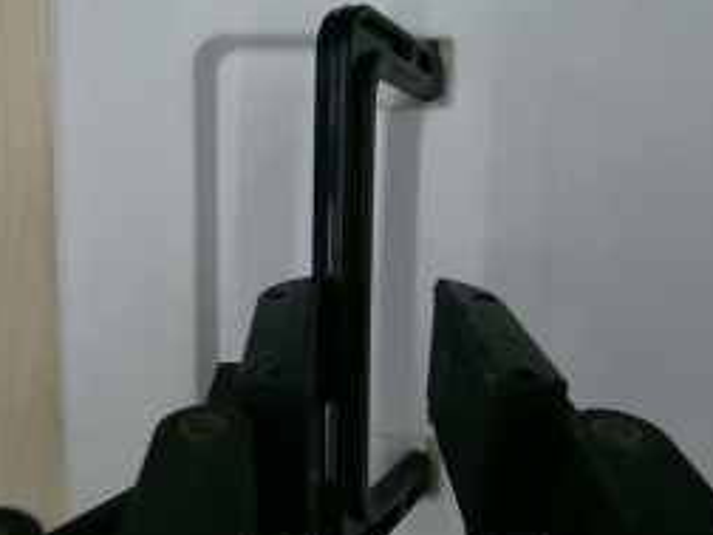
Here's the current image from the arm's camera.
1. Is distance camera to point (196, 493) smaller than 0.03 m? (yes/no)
no
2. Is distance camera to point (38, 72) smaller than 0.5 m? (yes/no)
yes
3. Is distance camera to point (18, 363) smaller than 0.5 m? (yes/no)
yes
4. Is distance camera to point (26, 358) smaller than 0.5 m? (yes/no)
yes
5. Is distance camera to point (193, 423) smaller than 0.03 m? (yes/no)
no
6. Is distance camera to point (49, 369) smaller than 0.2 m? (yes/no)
no
